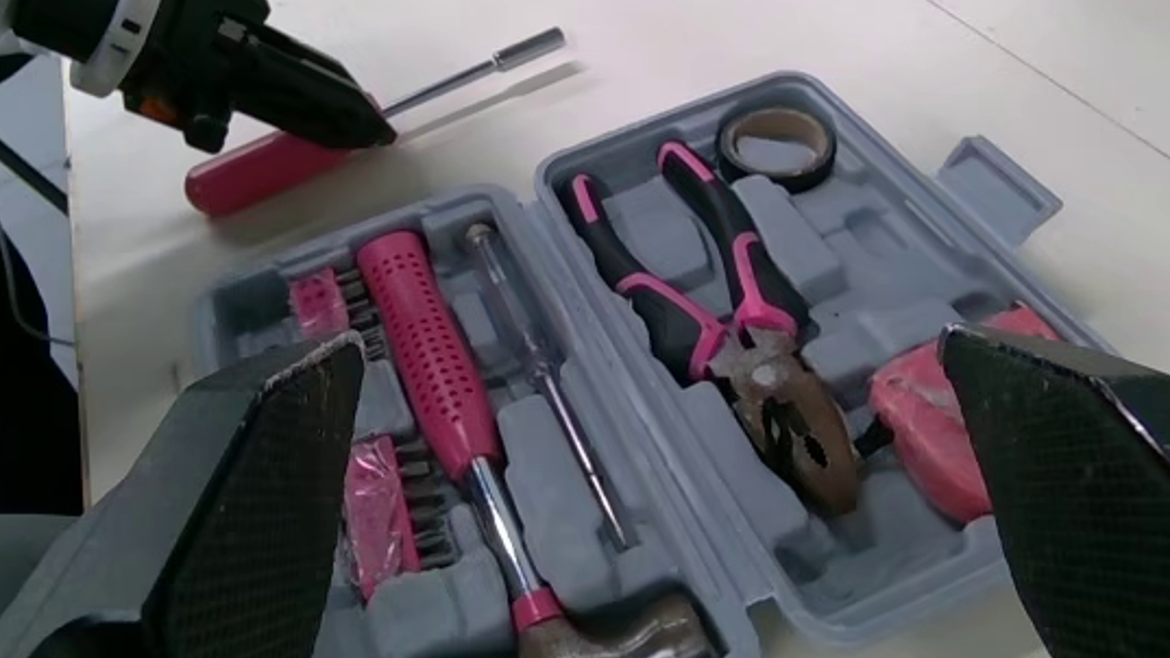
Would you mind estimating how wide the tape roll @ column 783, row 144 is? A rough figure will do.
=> ~4 cm
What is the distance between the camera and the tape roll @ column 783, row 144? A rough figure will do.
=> ~33 cm
